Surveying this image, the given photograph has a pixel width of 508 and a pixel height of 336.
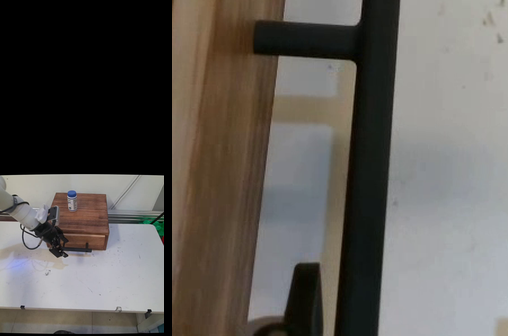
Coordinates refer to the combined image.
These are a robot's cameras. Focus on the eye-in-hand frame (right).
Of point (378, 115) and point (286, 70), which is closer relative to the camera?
point (378, 115)

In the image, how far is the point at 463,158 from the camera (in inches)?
12.35

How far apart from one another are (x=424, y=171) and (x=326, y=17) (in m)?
0.10

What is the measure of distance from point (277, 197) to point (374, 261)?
93mm

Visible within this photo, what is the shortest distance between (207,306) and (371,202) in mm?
65

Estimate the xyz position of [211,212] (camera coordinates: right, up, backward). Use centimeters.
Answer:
(-4.1, -1.4, -21.7)

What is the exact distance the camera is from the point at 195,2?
0.656 ft

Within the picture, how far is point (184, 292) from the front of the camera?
0.637ft

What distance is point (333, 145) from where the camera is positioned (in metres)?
0.32

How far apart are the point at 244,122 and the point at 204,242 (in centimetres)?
6.2

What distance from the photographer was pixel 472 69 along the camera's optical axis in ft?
1.07

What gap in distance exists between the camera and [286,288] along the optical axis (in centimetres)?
30.2

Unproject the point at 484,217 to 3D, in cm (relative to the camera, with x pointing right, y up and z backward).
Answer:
(6.5, -2.2, -30.5)

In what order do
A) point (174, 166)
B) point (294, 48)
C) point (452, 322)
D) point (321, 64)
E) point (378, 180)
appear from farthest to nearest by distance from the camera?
point (321, 64) → point (452, 322) → point (294, 48) → point (378, 180) → point (174, 166)

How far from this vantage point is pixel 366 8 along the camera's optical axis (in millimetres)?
260

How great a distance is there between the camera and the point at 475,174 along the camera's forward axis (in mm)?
311

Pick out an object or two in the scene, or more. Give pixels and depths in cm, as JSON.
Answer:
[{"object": "handle", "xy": [362, 175], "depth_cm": 23.9}]

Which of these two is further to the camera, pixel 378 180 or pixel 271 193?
pixel 271 193
